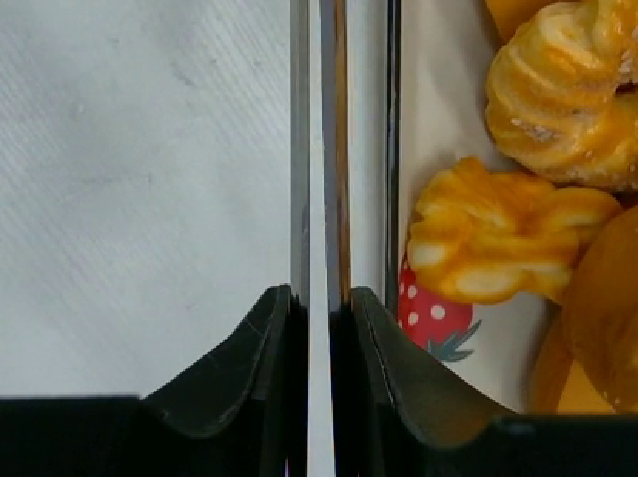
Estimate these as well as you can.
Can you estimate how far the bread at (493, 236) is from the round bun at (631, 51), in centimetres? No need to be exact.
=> That's roughly 11 cm.
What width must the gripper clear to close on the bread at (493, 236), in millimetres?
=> roughly 78 mm
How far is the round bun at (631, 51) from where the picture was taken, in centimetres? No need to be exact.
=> 22 cm, roughly.
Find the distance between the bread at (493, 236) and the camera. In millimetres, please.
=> The depth is 290 mm.
